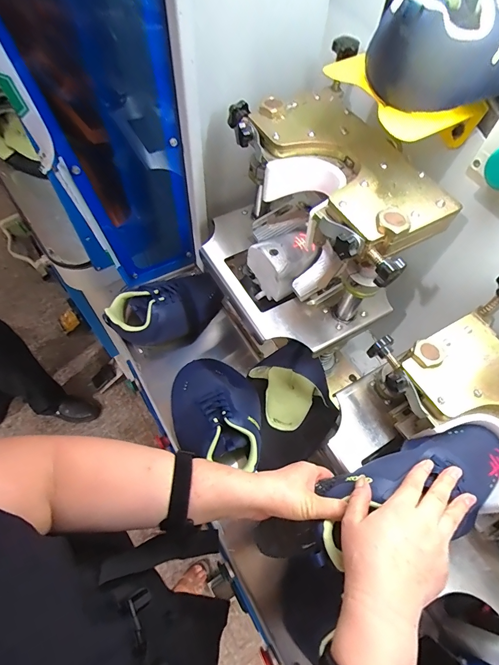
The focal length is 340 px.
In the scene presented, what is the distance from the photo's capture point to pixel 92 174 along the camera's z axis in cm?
102.9

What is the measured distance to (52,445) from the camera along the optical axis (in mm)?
325

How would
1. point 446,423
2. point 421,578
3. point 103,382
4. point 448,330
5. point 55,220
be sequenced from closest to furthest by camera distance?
point 421,578 < point 446,423 < point 448,330 < point 55,220 < point 103,382

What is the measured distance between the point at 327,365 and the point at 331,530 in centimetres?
35.5

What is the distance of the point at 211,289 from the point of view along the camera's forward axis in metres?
0.737

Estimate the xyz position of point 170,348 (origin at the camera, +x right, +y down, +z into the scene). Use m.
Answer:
(-0.165, 0.036, 0.719)

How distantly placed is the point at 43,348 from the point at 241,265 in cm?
124.1

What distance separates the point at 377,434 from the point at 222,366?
1.036 feet

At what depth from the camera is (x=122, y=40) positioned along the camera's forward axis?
0.702 m

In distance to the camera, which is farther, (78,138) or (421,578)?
(78,138)

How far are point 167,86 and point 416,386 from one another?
0.521 m

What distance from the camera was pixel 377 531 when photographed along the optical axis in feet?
0.974

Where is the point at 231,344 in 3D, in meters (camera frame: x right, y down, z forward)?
(-0.046, 0.036, 0.907)

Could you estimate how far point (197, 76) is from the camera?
0.466 m

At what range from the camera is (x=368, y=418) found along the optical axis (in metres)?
0.485

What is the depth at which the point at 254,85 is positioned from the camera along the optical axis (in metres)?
0.550

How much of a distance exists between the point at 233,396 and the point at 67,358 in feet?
4.116

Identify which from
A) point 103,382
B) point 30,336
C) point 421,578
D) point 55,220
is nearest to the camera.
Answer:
point 421,578

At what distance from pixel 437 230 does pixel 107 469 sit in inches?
18.43

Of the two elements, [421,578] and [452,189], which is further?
[452,189]

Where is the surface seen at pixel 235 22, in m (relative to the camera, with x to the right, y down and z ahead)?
(-0.018, -0.386, 0.466)

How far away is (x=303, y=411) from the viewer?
0.610 meters
